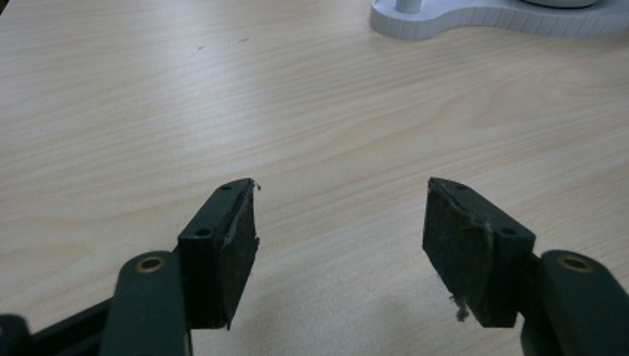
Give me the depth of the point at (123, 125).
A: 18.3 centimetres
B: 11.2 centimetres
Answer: A
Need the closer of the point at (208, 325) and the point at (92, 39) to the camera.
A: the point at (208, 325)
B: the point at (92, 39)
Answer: A
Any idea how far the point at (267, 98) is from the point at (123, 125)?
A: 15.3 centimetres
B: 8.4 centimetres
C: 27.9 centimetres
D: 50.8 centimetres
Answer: B
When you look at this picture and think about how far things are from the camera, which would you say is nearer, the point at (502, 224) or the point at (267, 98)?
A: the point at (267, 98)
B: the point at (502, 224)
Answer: B
